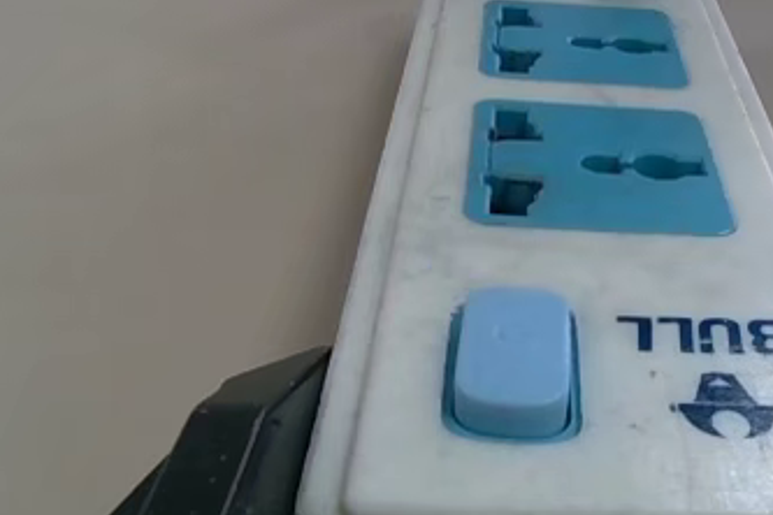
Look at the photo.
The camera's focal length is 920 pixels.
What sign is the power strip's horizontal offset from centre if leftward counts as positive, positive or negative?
negative
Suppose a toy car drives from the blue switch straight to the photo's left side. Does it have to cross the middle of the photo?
yes
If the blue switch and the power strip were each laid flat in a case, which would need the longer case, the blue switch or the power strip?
the power strip
